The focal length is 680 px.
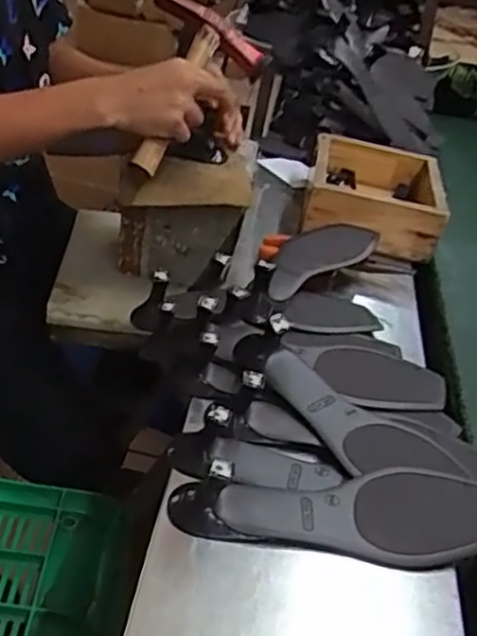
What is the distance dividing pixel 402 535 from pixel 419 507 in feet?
0.099

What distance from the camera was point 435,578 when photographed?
1.432 ft

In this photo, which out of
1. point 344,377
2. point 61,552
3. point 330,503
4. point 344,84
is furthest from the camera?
point 344,84

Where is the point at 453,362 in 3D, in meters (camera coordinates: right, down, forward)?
(0.213, 0.048, 0.716)

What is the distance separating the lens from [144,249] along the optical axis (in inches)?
35.94

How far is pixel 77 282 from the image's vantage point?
0.897 metres

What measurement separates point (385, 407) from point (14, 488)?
0.396m

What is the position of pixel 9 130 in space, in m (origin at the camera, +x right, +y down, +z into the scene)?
(-0.247, -0.200, 0.755)

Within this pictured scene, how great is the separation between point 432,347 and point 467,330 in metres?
0.052

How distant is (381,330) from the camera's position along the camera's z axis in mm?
669

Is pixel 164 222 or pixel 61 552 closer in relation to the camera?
pixel 61 552

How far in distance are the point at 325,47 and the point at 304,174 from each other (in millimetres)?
208

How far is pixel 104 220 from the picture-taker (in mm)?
1063

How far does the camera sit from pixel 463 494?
493 mm

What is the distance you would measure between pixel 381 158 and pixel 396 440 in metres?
0.524

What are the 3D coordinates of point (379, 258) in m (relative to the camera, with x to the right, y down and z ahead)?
(0.151, -0.060, 0.789)

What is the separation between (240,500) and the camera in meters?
0.452

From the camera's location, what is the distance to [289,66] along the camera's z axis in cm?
125.6

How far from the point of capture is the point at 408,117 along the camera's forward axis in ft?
4.202

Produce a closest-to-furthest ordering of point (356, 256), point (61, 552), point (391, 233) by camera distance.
1. point (61, 552)
2. point (356, 256)
3. point (391, 233)

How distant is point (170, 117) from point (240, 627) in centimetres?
57.1

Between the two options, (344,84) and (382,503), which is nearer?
(382,503)

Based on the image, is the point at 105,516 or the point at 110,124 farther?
the point at 110,124
